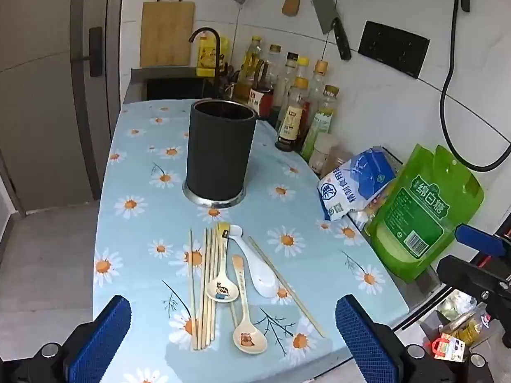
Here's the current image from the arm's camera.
<question>Pulling the green bag seen at (422, 216) toward the side edge of the photo it's closest to: right or left? Format: JSON</question>
<answer>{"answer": "right"}</answer>
<question>Swinging the camera right or left would put the green bag seen at (422, 216) closer to the centre of view. Which is it? Format: JSON</question>
<answer>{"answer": "right"}</answer>
